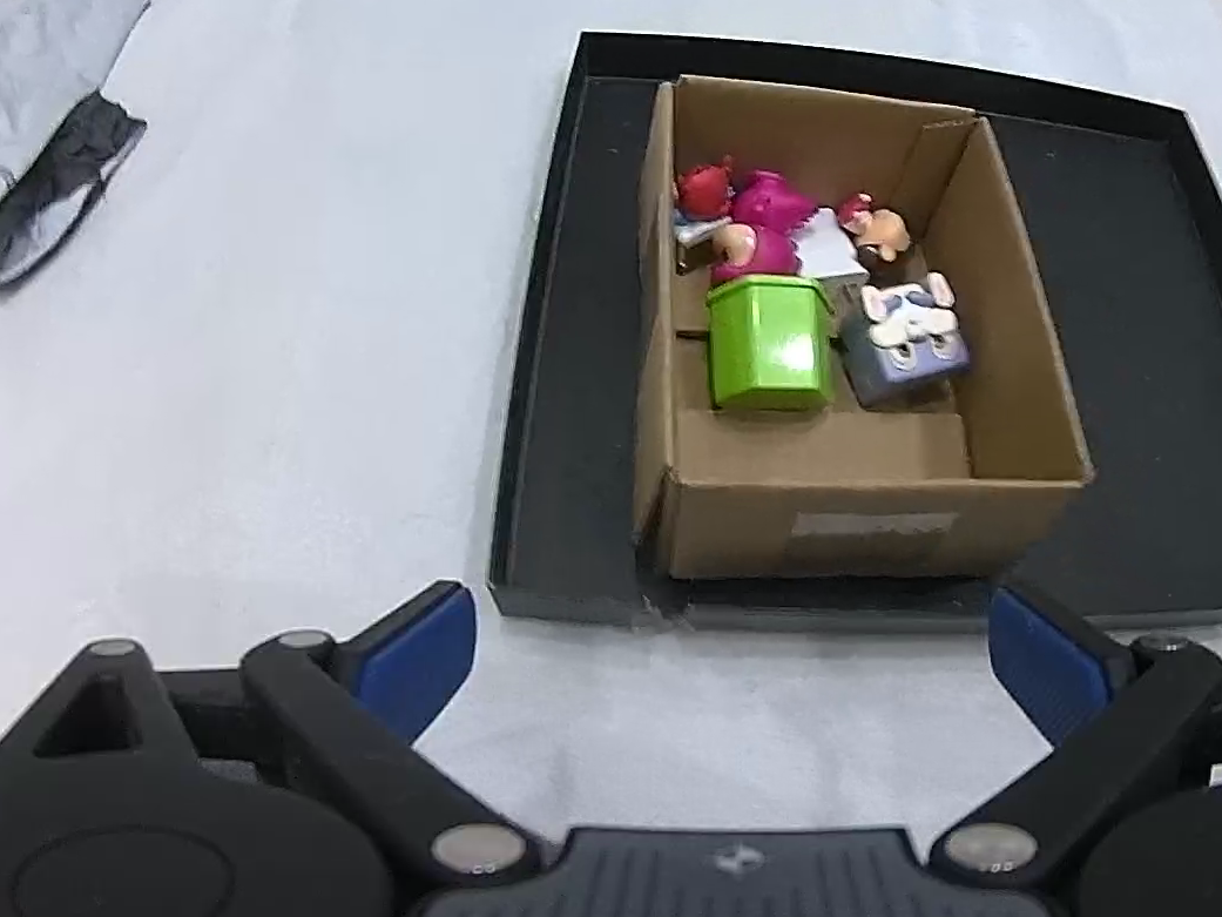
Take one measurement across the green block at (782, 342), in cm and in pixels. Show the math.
Physical size ≈ 5.1 cm
Edges: (709, 344), (827, 341)
Size in the image = √((827 − 709)² + (344 − 341)²) = 118 px
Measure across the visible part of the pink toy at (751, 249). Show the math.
Physical size ≈ 3.6 cm
Edges: (716, 255), (792, 244)
Size in the image = √((792 − 716)² + (255 − 244)²) = 77 px
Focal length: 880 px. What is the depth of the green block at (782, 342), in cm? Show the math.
Distance = focal length × physical size / size in the image = 880 × 5.1 / 118 = 38.0 cm
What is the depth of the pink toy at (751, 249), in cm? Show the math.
Distance = focal length × physical size / size in the image = 880 × 3.6 / 77 = 41.1 cm
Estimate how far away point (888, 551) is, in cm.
33.0
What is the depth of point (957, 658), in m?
0.371
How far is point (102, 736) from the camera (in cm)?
7.3
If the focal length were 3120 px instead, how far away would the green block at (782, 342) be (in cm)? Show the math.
Distance = focal length × physical size / size in the image = 3120 × 5.1 / 118 = 134.8 cm
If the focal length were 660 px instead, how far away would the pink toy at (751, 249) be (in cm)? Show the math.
Distance = focal length × physical size / size in the image = 660 × 3.6 / 77 = 30.9 cm
